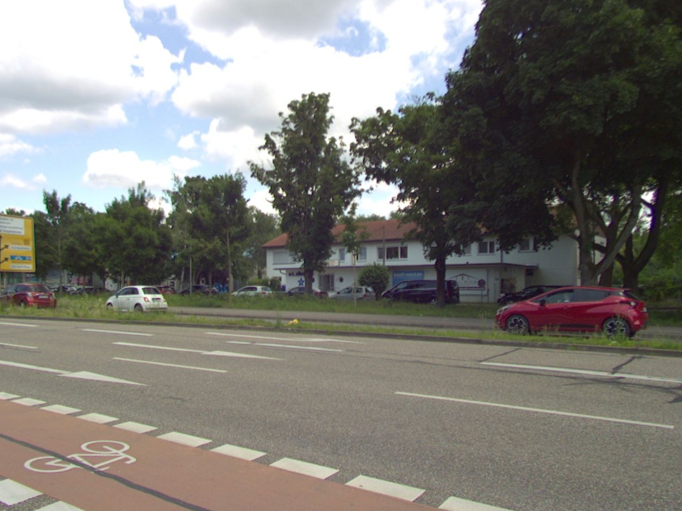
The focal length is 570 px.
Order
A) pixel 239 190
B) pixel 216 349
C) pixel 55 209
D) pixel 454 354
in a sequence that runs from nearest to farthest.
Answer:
pixel 454 354 < pixel 216 349 < pixel 239 190 < pixel 55 209

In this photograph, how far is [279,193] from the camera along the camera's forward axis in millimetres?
39797

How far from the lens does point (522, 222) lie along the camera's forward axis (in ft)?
80.8

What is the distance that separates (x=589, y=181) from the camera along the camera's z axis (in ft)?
71.0

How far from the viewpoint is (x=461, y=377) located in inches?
336

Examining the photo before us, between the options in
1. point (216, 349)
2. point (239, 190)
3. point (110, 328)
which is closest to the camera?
point (216, 349)

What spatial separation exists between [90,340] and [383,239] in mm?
49204

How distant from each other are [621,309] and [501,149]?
780cm

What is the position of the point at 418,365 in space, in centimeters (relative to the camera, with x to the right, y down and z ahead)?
(130, 183, 997)

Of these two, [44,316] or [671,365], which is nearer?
[671,365]

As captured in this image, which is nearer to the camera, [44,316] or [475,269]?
[44,316]

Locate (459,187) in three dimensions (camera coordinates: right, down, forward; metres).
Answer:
(7.17, -4.03, 36.38)

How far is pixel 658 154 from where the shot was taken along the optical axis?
69.5 feet

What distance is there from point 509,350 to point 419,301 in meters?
25.9

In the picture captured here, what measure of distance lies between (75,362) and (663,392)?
371 inches

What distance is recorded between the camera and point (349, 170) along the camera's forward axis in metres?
39.2

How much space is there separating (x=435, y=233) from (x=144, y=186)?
3198cm

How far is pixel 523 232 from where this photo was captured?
24.8 m

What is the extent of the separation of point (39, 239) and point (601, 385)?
46.7 meters

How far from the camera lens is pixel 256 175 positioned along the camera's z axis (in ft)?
136

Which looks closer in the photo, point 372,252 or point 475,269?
point 475,269

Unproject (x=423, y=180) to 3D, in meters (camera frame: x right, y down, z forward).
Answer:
(4.32, -3.86, 31.50)

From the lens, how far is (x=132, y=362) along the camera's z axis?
10.1 meters
